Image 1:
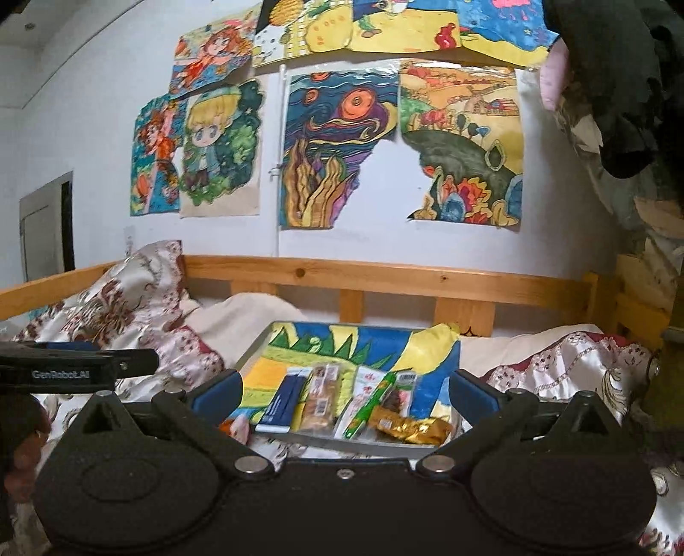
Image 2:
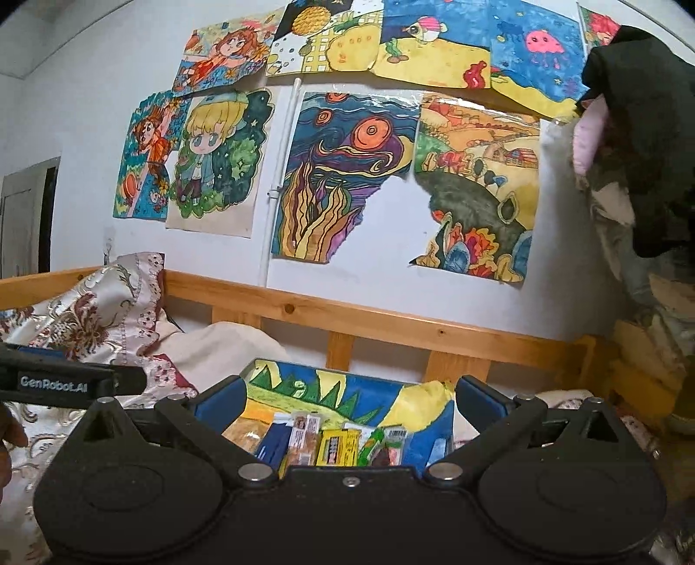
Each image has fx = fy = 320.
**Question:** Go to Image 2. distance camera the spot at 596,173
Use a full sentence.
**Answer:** The distance between the camera and the spot at 596,173 comes out to 14.6 inches.

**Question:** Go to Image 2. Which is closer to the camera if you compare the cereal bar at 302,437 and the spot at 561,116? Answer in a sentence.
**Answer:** In the depth comparison of the cereal bar at 302,437 and the spot at 561,116, the closer one is the cereal bar at 302,437.

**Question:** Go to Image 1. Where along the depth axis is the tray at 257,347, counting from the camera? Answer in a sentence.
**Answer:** From where the picture was taken, the tray at 257,347 is about 22.2 inches away.

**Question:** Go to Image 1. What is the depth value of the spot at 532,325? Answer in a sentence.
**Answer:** The distance from the camera to the spot at 532,325 is 21.5 inches.

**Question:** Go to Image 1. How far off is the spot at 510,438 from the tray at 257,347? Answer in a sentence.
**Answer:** The actual distance between the tray at 257,347 and the spot at 510,438 is close to 21.3 inches.

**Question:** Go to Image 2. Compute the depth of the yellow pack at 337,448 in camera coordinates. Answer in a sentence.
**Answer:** The yellow pack at 337,448 is at a depth of 15.3 inches.

